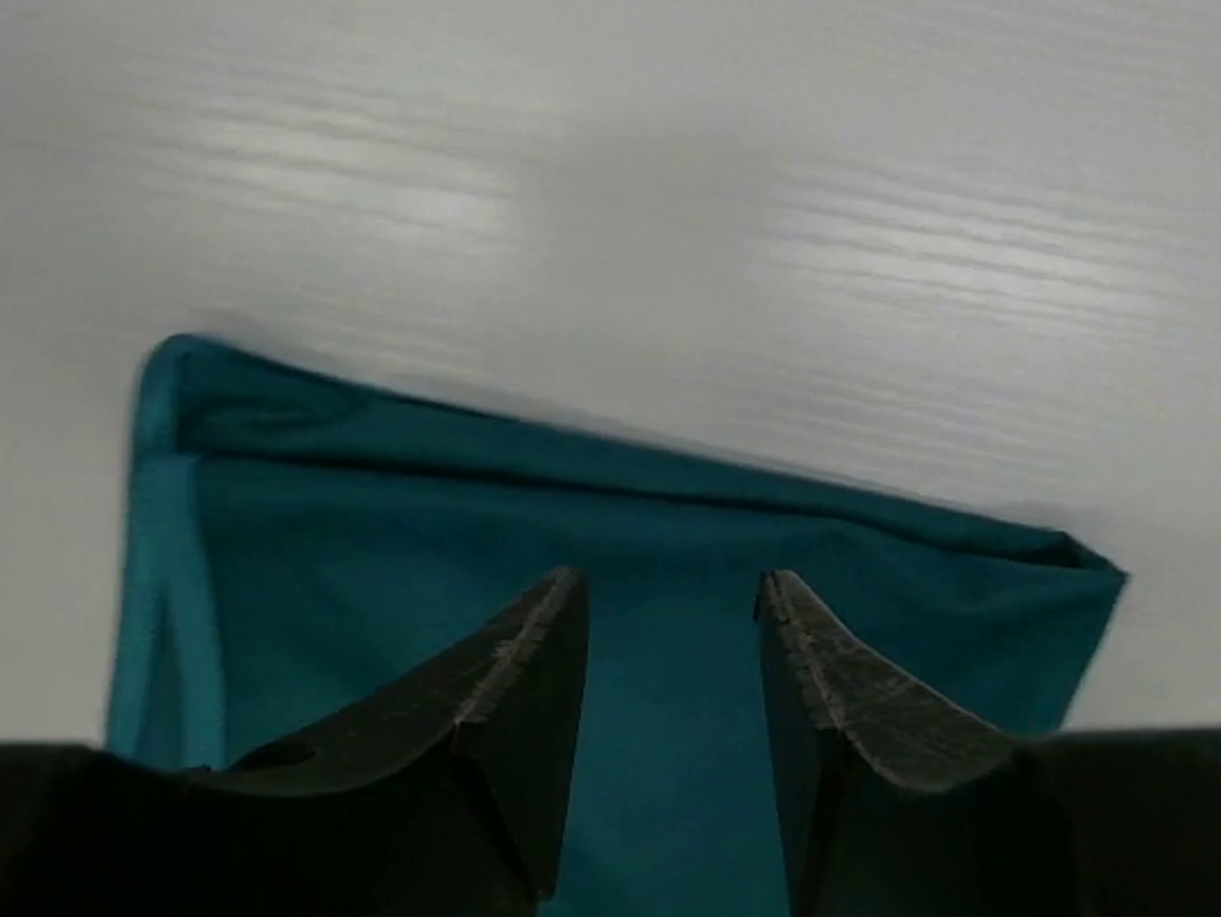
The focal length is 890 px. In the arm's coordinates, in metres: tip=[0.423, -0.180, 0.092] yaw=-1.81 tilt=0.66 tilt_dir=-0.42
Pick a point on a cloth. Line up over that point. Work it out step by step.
Cloth: at (325, 527)
Where the gripper would land: (642, 483)
Offset right in the image: about -0.077 m
Offset up in the image: about -0.008 m
Image right, in the arm's axes = (cos(yaw), sin(yaw)) = (cos(-1.81), sin(-1.81)) = (-0.237, -0.972)
Image up, in the arm's axes = (-sin(yaw), cos(yaw)) = (0.972, -0.237)
Move = offset right * image right + offset up * image up = -0.077 * (-0.237, -0.972) + (-0.008) * (0.972, -0.237) = (0.010, 0.077) m
Goal = tip + move = (0.423, -0.180) + (0.010, 0.077) = (0.433, -0.103) m
Length of the move = sqrt(0.010^2 + 0.077^2) = 0.078 m
Lined up before the move (within 0.02 m)? 0.078 >= 0.02, so no
